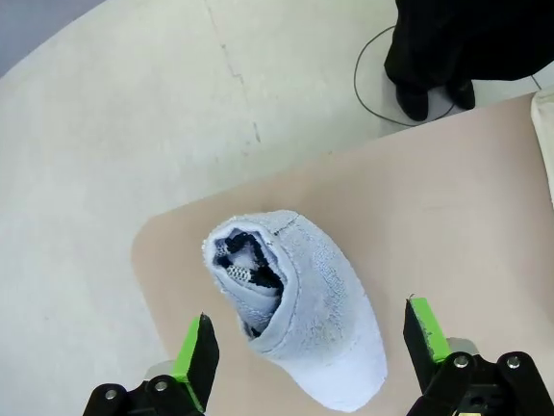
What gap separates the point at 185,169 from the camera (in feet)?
3.674

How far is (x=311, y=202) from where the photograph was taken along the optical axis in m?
0.293

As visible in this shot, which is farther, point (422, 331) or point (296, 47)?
point (296, 47)

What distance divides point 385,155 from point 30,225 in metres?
1.334

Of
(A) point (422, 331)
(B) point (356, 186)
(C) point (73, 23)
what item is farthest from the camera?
(C) point (73, 23)

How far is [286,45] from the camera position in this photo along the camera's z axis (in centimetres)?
110.7

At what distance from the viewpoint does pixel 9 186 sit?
110.4 cm

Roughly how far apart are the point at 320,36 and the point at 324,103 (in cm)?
24.5

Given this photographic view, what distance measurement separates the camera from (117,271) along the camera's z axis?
3.750 ft

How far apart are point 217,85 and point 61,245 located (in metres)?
0.818

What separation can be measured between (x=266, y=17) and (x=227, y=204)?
1043 mm

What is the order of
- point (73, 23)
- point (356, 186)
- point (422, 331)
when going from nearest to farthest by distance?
1. point (422, 331)
2. point (356, 186)
3. point (73, 23)

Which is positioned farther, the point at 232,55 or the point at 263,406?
the point at 232,55

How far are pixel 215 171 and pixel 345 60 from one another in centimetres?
58.2

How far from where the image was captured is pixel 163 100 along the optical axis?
1.124 meters

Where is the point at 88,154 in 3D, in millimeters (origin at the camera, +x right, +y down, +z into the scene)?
(-677, -197, 1121)

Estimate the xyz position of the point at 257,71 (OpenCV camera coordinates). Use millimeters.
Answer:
(-64, -457, 1112)

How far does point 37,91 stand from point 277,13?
95.8 cm

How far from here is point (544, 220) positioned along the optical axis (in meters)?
0.305

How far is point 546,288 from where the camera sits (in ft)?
1.008

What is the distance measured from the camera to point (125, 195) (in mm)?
1121

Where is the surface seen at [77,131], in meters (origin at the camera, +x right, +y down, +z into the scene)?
(-0.726, -0.286, 1.113)

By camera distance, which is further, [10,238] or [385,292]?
[10,238]
